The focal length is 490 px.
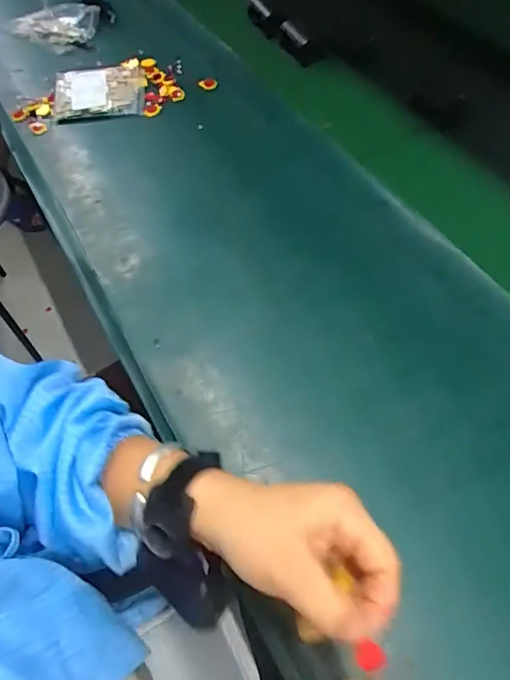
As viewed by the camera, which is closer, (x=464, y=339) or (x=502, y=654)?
(x=502, y=654)

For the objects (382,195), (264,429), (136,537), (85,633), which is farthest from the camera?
(382,195)

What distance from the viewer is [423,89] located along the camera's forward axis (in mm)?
988

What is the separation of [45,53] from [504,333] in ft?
2.905

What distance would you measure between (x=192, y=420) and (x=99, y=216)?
0.305 m

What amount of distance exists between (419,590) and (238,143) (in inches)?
21.49

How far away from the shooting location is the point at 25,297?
1693 mm

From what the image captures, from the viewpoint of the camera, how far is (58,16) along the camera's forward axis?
2.723 feet

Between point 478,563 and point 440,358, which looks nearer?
point 478,563

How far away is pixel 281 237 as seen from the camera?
0.541 metres

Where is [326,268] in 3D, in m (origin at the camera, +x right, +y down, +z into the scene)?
(0.075, -0.076, 0.516)

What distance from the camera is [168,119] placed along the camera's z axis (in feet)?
2.276

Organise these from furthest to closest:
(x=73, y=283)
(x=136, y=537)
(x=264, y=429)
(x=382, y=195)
1. (x=73, y=283)
2. (x=382, y=195)
3. (x=264, y=429)
4. (x=136, y=537)

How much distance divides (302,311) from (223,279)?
0.098 metres

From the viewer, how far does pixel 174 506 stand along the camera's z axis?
30.4 centimetres

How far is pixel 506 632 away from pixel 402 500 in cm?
10.7

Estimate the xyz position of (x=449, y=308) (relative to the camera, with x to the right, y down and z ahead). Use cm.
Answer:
(18.8, -3.1, 48.1)

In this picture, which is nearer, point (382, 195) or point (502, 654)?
point (502, 654)

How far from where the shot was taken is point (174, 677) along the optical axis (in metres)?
0.386

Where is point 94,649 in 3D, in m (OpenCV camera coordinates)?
(-0.086, 0.166, 0.267)

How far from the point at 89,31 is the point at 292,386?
76.5 centimetres

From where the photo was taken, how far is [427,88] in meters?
0.988

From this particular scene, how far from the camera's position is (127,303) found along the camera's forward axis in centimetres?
52.3
